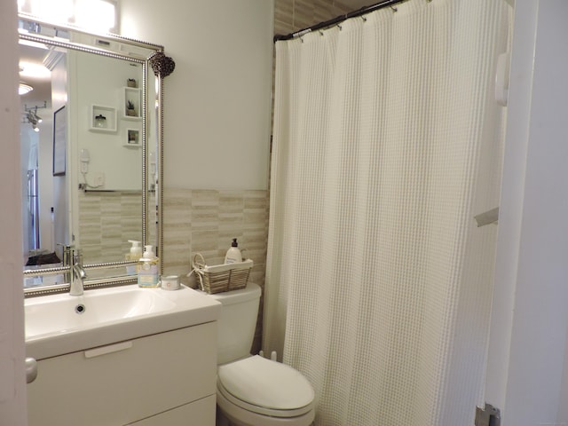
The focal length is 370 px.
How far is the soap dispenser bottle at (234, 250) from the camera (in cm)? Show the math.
Edges: (233, 237), (233, 263)
Real size ≈ 13.1 cm
Size in the image = 263 − 237 = 26 px
Distance from the camera = focal length × real size / size in the image = 370 × 13.1 / 26 = 186.4 cm
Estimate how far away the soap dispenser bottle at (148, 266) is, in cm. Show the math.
Edges: (148, 244), (148, 287)
Real size ≈ 19.2 cm
Size in the image = 287 − 244 = 43 px
Distance from the camera = focal length × real size / size in the image = 370 × 19.2 / 43 = 165.2 cm
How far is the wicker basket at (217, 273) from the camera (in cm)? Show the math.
Edges: (189, 273), (249, 280)
Real size ≈ 29.4 cm
Size in the image = √((249 − 189)² + (280 − 273)²) = 60 px
Distance from the camera = focal length × real size / size in the image = 370 × 29.4 / 60 = 181.3 cm
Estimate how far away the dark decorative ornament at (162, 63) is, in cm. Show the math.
Edges: (153, 54), (170, 74)
Real size ≈ 12.1 cm
Size in the image = √((170 − 153)² + (74 − 54)²) = 26 px
Distance from the camera = focal length × real size / size in the image = 370 × 12.1 / 26 = 172.2 cm
